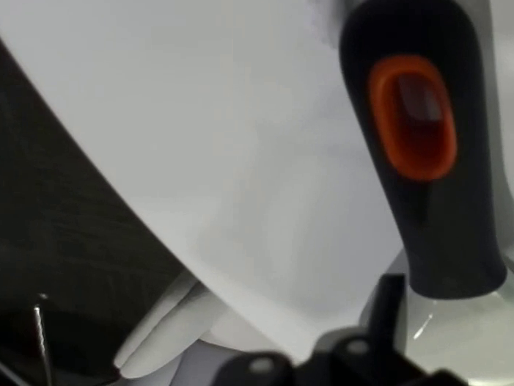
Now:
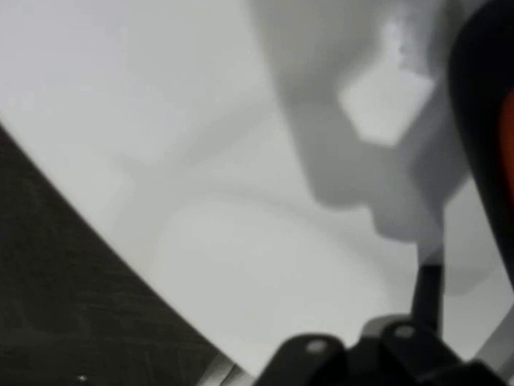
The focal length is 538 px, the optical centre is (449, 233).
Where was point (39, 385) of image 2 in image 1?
[0, 299]
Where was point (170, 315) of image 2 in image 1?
[136, 243]
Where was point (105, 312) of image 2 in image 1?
[71, 233]
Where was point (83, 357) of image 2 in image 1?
[47, 276]
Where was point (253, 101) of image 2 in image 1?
[200, 47]
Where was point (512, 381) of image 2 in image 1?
[405, 298]
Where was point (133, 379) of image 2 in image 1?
[96, 302]
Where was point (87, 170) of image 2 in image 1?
[67, 86]
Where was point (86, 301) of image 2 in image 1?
[52, 220]
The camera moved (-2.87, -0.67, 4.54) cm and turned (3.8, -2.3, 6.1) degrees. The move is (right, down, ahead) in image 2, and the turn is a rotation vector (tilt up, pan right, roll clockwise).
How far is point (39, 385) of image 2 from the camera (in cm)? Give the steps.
Match in image 1: (0, 299)
Lens distortion: small
Corrected for the turn = (0, 299) rotated by (-3.8, 2.3, -6.1) degrees = (41, 378)
Parallax in y = 378 - 385 = -7 px, too small to triangulate
Depth by eye ≈ 156.0 cm
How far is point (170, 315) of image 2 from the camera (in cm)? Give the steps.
Match in image 1: (136, 243)
Lens distortion: small
Corrected for the turn = (136, 243) rotated by (-3.8, 2.3, -6.1) degrees = (167, 310)
Parallax in y = 310 - 315 = -5 px, too small to triangulate
Depth by eye ≈ 134.8 cm
